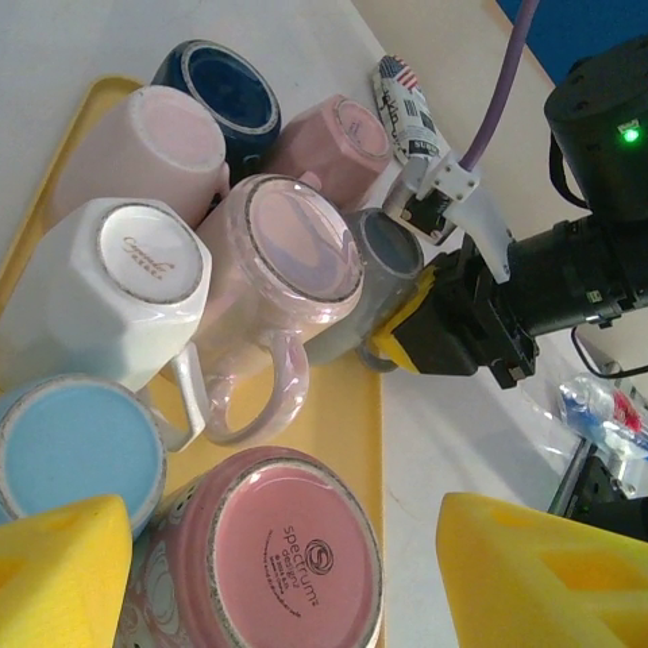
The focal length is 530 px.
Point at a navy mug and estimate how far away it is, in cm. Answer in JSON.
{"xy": [227, 88], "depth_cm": 33.6}
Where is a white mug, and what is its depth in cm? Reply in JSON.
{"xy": [132, 270], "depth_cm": 20.7}
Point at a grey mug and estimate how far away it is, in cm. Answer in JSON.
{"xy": [382, 257], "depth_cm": 32.0}
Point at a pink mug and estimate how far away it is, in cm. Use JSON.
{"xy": [274, 554], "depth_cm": 18.4}
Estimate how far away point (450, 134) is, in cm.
74.0
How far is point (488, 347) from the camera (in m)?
0.307
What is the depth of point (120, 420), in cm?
18.6
